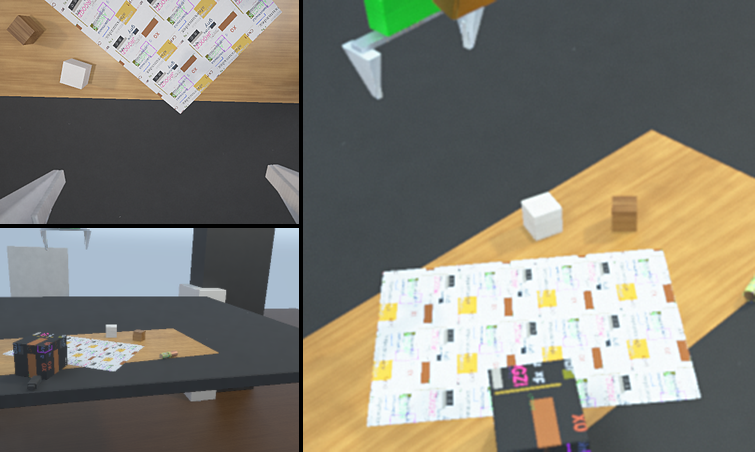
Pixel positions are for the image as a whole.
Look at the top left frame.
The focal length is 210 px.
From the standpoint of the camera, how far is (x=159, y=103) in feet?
1.151

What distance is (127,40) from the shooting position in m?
0.313

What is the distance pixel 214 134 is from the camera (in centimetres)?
37.2

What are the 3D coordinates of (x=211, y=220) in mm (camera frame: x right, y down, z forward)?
(135, 238, 452)

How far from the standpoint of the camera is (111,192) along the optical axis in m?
0.426

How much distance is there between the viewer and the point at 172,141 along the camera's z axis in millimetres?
379

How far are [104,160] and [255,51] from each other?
0.322 metres

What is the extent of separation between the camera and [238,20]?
0.300 m

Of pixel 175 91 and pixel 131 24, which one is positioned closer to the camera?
pixel 131 24

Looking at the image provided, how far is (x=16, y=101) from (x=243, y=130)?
40.1 centimetres

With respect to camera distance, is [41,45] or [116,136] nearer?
[41,45]

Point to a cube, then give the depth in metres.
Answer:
(75,73), 0.301 metres

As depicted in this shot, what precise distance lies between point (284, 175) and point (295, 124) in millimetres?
334

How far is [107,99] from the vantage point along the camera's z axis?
35.0 cm

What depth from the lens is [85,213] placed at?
450 millimetres

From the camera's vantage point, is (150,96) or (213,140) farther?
(213,140)

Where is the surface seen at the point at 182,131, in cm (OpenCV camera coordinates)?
(5.8, 3.5, 37.1)

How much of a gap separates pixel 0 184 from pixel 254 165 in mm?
511
